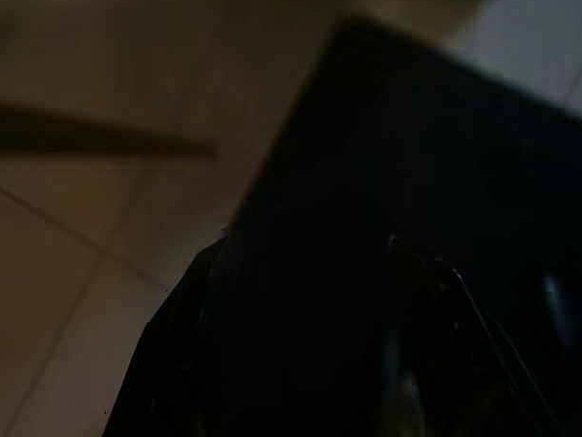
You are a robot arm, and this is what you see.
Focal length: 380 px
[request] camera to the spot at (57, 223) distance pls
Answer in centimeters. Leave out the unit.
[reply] 77
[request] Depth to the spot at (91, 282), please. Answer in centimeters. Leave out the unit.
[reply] 75
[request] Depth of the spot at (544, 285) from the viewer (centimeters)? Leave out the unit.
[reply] 62
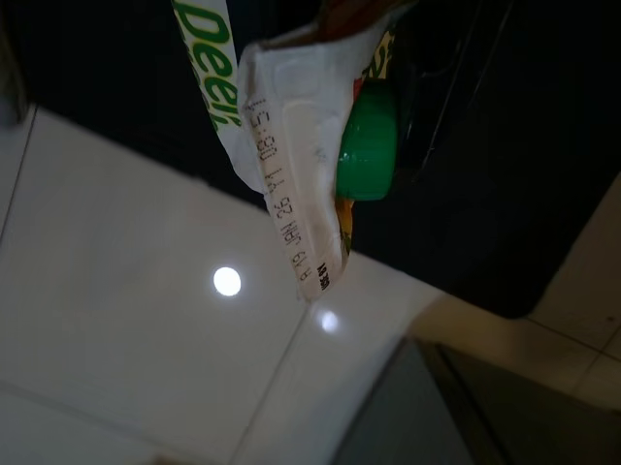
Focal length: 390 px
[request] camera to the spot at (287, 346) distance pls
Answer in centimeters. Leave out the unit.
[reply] 78
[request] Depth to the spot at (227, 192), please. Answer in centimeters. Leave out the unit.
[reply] 69
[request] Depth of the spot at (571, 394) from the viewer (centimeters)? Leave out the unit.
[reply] 84
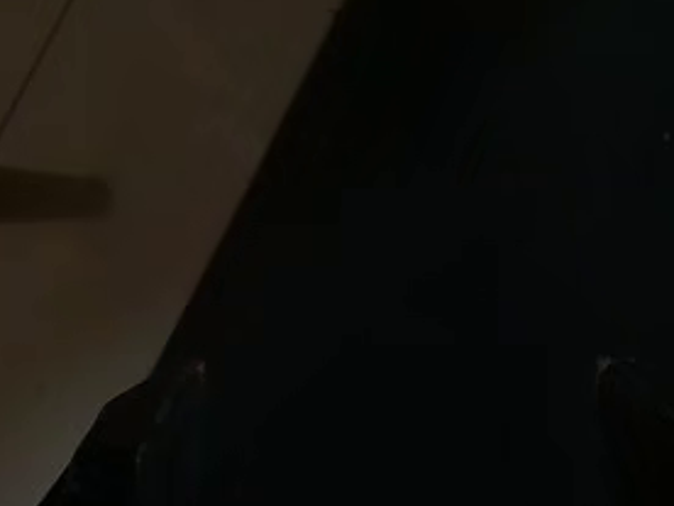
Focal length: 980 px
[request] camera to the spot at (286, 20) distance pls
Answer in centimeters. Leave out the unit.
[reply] 73
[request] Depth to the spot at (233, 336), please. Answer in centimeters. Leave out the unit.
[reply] 70
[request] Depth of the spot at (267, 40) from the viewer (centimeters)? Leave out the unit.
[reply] 73
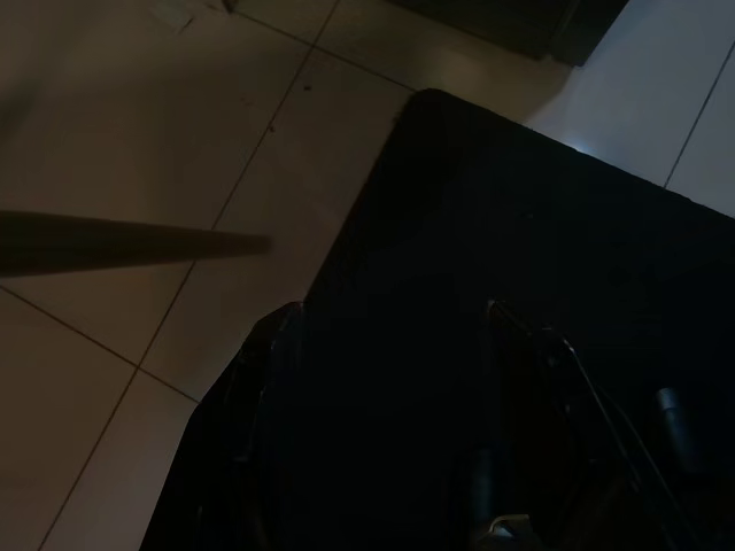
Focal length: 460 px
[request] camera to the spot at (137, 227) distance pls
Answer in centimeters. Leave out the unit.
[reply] 44
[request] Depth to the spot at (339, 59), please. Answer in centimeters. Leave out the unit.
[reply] 77
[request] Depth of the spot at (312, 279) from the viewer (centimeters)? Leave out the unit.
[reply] 72
